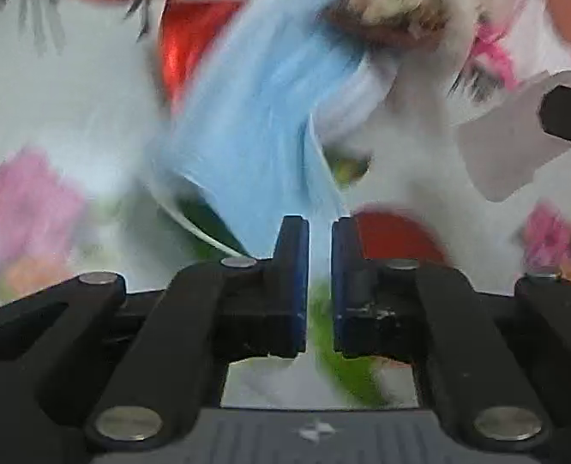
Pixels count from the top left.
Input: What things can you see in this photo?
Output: A face mask, a black gripper, a shiny red item, a brown item and a white surface with a colourful floral pattern are in view.
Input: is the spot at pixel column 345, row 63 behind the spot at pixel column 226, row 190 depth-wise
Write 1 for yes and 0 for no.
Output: 1
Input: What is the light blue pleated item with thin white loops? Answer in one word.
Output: Mask
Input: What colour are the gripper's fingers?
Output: The gripper's fingers are black.
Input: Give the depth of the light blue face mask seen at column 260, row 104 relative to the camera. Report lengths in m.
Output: Approximately 0.239 m
